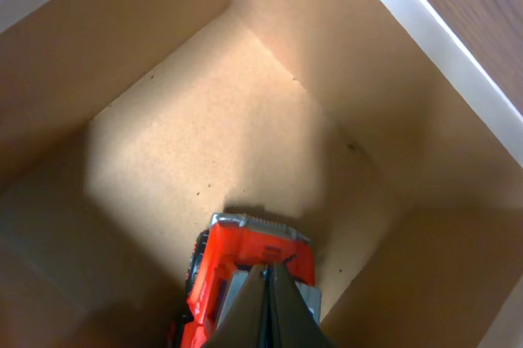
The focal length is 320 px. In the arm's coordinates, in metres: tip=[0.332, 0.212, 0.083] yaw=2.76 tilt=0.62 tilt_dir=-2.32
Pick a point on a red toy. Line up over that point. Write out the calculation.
Red toy: at (244, 241)
Spot straight below the gripper: (241, 267)
Gap right in the image ≈ 0.001 m
Gap up in the image ≈ 0.010 m
Image right, in the arm's axes = (cos(yaw), sin(yaw)) = (cos(2.76), sin(2.76)) = (-0.928, 0.372)
Image up, in the arm's axes = (-sin(yaw), cos(yaw)) = (-0.372, -0.928)
Move = gap right × image right + gap up × image up = 0.001 × (-0.928, 0.372) + 0.010 × (-0.372, -0.928) = (-0.005, -0.009) m
New position = tip + move = (0.332, 0.212) + (-0.005, -0.009) = (0.327, 0.203) m
Distance to move = √((-0.005)² + (-0.009)²) = 0.010 m
Already lined up (within 0.02 m)? 0.010 < 0.02, so yes
